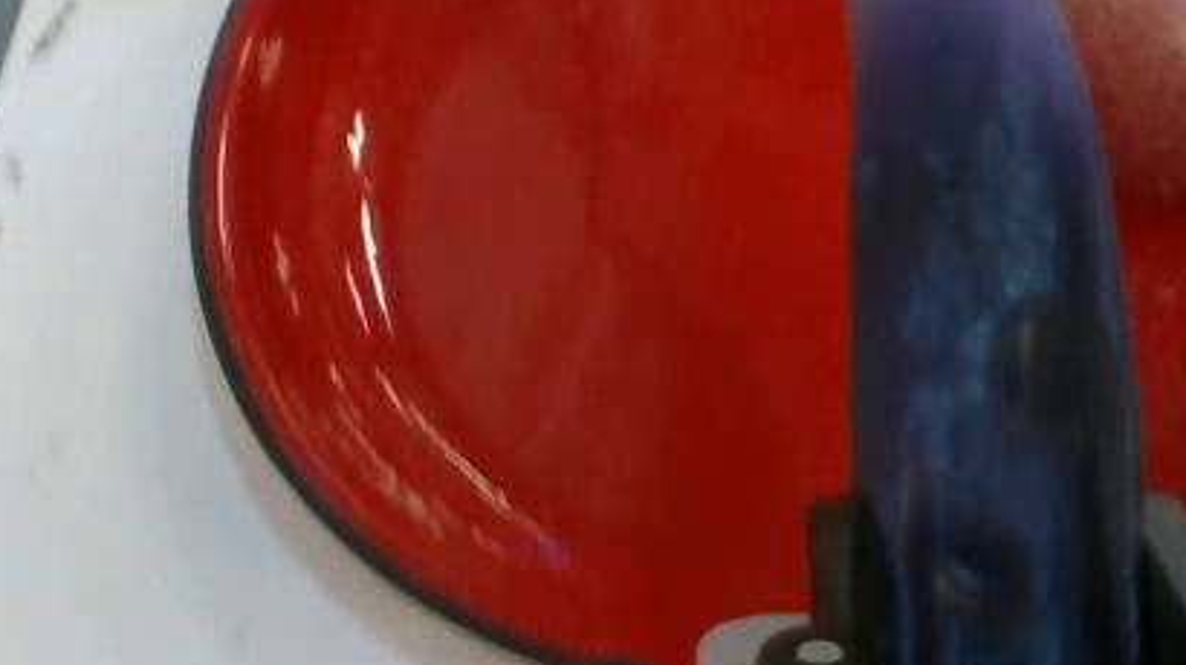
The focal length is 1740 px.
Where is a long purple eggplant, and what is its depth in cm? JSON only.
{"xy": [996, 400], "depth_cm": 15.6}
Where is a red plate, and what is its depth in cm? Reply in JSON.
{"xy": [519, 146], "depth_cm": 39.5}
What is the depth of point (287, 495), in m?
0.37
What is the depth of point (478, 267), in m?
0.38
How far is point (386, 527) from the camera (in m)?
0.34
